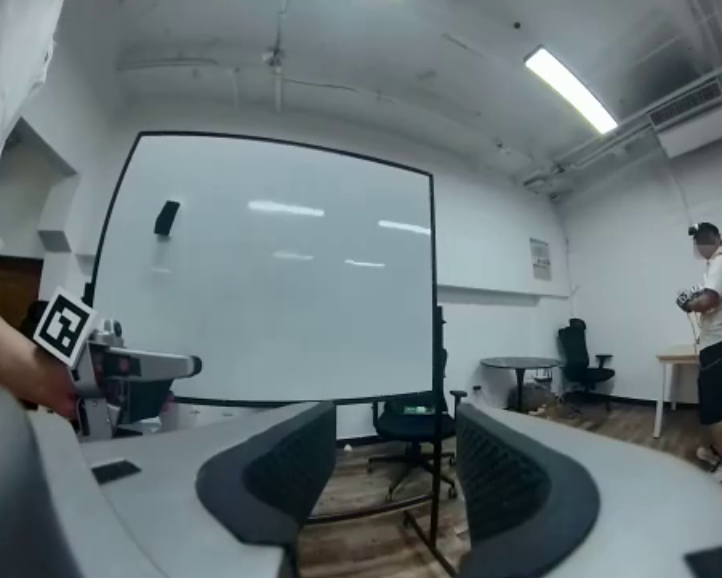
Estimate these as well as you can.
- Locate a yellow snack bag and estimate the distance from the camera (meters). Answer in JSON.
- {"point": null, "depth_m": null}
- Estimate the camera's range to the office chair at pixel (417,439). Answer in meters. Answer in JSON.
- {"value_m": 1.27}
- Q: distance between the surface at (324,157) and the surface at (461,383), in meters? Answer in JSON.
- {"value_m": 2.37}
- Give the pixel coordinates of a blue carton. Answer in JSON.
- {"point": null}
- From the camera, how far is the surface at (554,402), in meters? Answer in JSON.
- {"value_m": 2.20}
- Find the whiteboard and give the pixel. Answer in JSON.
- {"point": [264, 295]}
